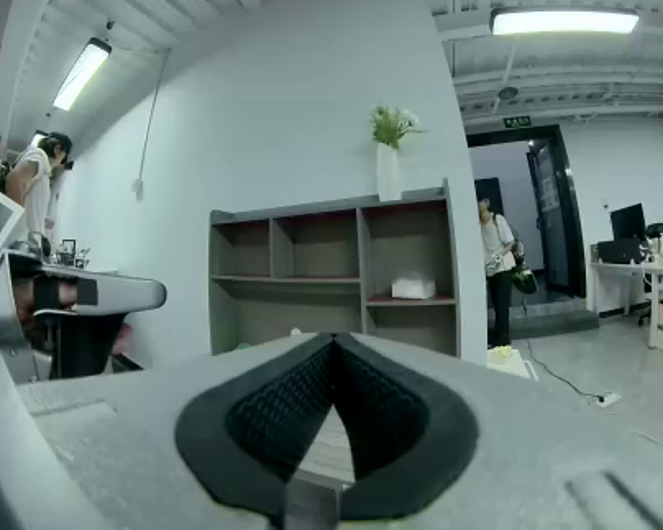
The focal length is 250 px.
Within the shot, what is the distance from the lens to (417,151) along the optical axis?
0.729m

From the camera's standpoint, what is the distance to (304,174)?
89.7cm

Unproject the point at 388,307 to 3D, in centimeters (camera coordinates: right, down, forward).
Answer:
(17.9, 13.9, 79.2)

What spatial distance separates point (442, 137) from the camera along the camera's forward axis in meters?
0.693

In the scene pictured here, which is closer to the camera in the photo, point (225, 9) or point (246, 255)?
point (246, 255)

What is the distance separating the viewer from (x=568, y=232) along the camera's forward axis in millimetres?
2590

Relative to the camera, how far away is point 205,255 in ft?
3.686

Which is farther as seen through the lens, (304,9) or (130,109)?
(130,109)

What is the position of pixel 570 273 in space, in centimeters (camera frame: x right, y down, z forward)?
(328.9, 26.9, 266.2)

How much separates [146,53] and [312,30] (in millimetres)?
1894

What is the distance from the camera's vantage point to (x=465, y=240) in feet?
2.265

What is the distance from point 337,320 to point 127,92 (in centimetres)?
290.6

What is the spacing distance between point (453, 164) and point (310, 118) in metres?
0.582

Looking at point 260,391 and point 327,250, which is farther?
point 327,250

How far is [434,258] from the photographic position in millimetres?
730

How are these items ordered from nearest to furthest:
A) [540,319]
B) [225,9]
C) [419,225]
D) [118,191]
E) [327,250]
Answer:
[419,225]
[327,250]
[225,9]
[118,191]
[540,319]

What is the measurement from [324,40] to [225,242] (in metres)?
1.014

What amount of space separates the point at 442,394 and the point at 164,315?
1582mm

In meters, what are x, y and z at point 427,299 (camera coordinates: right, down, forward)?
(0.249, 0.095, 0.632)

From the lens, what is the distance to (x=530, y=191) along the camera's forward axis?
3118 millimetres

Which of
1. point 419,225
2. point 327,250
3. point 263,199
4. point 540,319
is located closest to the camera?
point 419,225

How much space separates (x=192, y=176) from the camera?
1170 millimetres

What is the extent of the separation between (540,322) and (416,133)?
3266mm
